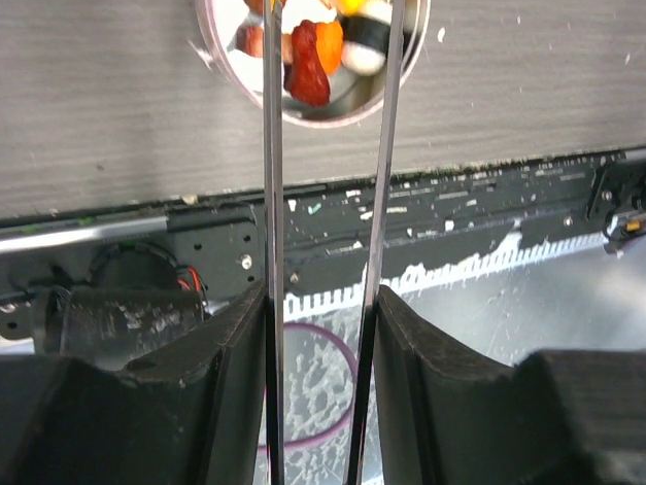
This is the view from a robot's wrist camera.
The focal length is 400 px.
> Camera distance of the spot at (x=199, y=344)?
Depth: 3.4 inches.
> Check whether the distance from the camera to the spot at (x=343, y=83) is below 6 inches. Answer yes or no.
no
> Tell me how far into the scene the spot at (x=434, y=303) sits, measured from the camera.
Roughly 18.5 inches from the viewpoint.
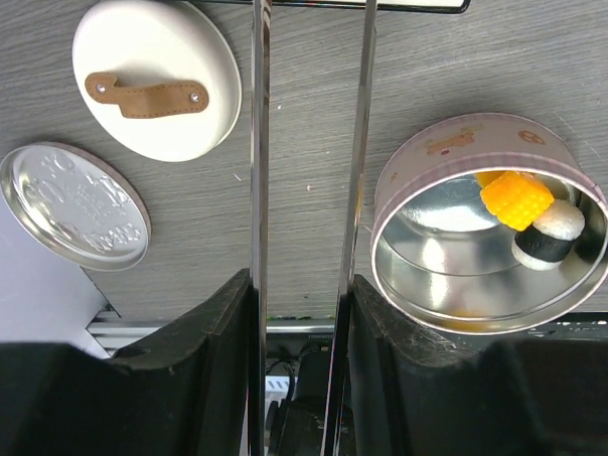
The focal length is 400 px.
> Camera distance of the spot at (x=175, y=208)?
Depth: 13.5 inches.
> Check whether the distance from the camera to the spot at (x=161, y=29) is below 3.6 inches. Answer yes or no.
no
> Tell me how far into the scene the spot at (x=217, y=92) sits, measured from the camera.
Roughly 9.6 inches from the viewpoint.
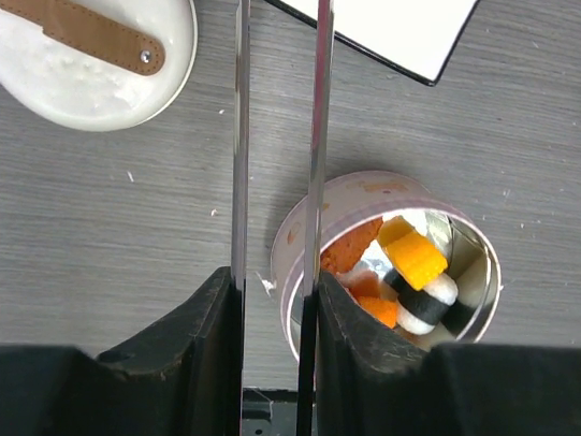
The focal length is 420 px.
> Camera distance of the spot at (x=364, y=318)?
Depth: 3.9 inches.
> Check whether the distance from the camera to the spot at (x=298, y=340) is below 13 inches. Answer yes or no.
yes
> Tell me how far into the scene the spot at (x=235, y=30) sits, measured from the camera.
Roughly 9.4 inches from the viewpoint.
